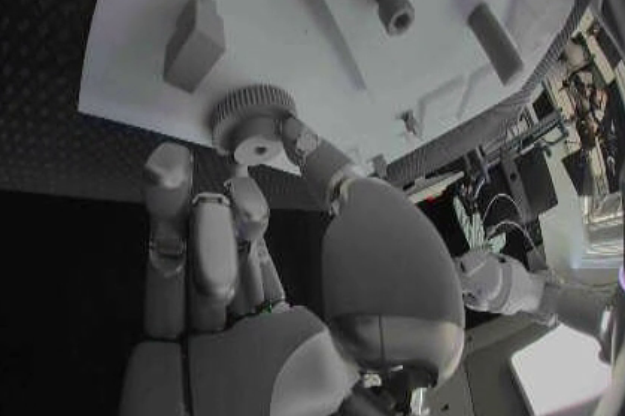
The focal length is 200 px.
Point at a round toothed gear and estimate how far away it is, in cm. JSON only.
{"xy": [252, 124], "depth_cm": 11.7}
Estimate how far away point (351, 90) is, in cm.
13.6
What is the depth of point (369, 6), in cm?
7.1
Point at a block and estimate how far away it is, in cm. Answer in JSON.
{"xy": [193, 42], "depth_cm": 5.1}
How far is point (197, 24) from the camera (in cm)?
4.9
